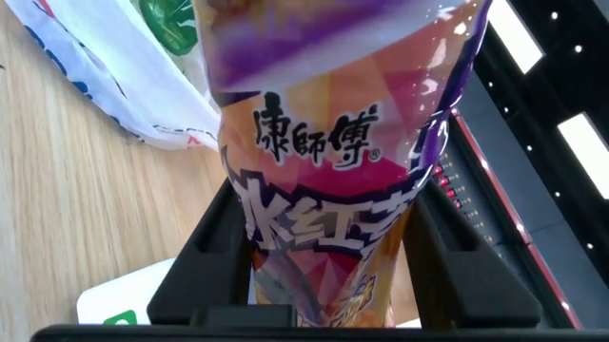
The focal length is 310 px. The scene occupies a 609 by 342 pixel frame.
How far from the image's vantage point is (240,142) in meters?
0.067

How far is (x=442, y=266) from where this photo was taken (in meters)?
0.073

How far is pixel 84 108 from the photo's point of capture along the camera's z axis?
20.4 centimetres

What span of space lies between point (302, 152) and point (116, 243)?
0.170m

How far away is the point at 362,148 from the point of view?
6.4cm

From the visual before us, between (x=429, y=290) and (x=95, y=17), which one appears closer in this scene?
(x=429, y=290)

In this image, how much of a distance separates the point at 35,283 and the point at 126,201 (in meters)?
0.073

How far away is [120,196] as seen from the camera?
20.2 centimetres

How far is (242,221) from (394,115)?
5.2cm

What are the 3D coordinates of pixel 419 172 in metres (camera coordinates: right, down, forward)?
(0.027, 0.001, 0.071)

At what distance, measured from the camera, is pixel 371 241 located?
0.267 ft

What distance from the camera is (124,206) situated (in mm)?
200

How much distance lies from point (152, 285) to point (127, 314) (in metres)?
0.016

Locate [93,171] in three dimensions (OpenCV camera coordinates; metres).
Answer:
(-0.131, 0.001, 0.191)

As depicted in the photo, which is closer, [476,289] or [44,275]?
[476,289]

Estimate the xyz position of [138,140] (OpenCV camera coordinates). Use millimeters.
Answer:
(-129, -23, 242)

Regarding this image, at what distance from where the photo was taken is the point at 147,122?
0.743ft

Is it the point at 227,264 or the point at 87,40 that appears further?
the point at 87,40

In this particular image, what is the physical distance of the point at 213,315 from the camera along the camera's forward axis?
60mm

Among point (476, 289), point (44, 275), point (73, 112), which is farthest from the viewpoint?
point (73, 112)

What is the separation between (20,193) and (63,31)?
0.343 feet

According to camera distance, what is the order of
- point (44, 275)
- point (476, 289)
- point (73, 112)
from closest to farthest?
1. point (476, 289)
2. point (44, 275)
3. point (73, 112)

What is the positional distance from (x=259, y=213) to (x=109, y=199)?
0.161m
